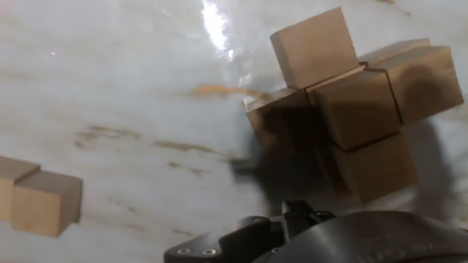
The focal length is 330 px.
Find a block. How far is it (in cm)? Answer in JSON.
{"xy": [312, 44], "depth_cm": 29.6}
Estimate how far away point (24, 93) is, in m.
0.36
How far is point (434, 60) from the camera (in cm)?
25.4
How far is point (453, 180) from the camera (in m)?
0.39
